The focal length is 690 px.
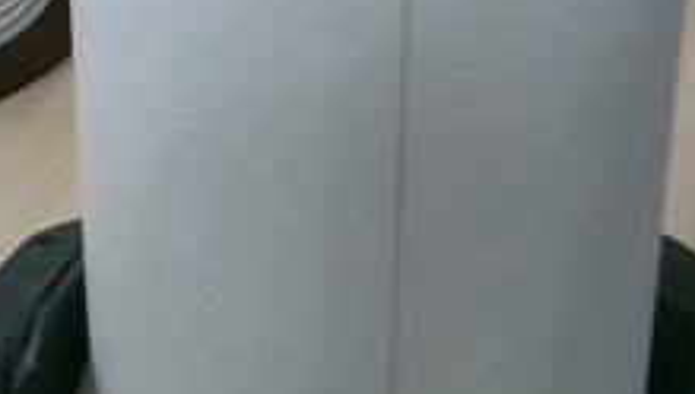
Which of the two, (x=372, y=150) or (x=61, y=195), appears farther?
(x=61, y=195)

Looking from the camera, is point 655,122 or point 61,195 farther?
point 61,195

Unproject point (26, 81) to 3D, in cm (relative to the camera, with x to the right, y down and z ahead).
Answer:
(-12.6, -4.5, 26.0)

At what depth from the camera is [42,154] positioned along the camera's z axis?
234 mm

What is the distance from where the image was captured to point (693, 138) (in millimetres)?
192

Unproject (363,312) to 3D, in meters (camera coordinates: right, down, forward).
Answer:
(0.001, 0.010, 0.057)

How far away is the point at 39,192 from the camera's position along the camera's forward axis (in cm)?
22.1

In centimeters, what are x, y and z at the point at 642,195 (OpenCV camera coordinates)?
(2.7, 0.0, 6.5)

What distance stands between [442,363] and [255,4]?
0.033 meters

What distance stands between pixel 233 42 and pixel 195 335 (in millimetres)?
25

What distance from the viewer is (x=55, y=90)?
257 mm

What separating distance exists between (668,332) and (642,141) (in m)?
0.028

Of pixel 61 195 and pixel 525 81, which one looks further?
pixel 61 195

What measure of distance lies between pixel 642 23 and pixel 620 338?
2.9 cm

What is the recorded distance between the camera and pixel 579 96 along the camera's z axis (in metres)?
0.057

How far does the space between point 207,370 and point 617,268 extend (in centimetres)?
3.8

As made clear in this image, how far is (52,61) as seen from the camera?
0.867 ft

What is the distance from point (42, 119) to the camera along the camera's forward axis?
0.246 meters

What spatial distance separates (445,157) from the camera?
0.055 m

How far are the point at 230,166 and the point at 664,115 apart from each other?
3.9 cm

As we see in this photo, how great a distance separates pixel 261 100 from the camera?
0.054 m
